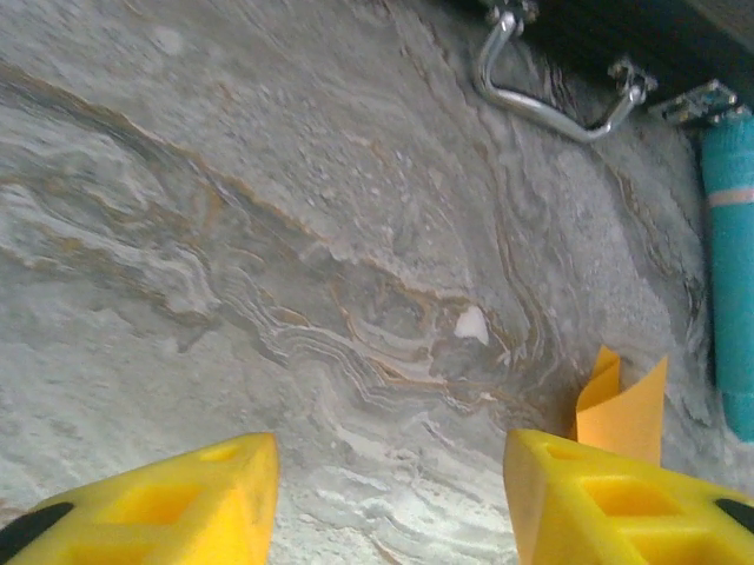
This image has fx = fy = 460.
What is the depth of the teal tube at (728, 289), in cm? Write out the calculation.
True size ≈ 20.9 cm
Edges: (728, 125), (728, 425)
Apparent size = 425 - 125 = 300 px
Distance from the camera = focal length · true size / apparent size = 460 · 20.9 / 300 = 32.0 cm
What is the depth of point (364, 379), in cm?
20.4
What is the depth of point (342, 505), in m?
0.196
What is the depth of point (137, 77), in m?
0.168
